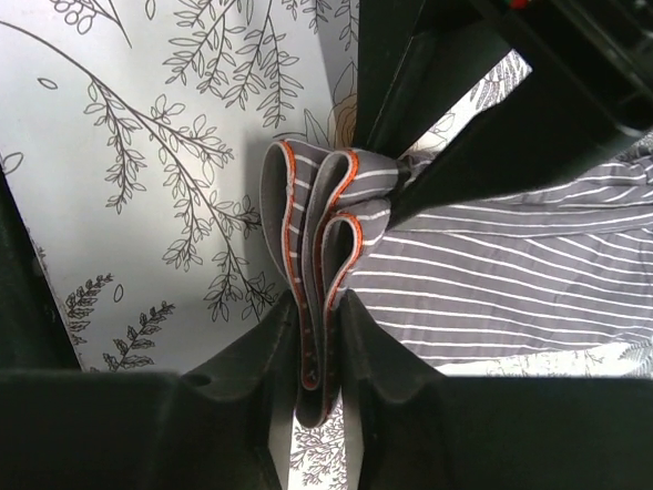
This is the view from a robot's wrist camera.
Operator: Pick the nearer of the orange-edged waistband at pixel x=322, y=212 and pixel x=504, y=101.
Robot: pixel x=504, y=101
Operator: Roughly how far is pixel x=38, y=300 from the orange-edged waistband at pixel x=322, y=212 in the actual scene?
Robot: approximately 8.1 cm
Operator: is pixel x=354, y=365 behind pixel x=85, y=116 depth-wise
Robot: no
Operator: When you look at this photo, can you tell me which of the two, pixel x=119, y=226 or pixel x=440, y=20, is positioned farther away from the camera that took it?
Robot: pixel x=119, y=226
